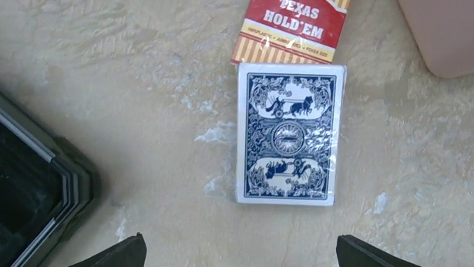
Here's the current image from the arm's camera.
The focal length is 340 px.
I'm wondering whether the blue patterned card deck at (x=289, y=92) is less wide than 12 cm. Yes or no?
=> Yes
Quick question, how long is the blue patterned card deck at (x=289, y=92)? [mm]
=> Around 89 mm
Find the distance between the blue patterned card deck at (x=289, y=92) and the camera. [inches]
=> Around 8.1 in
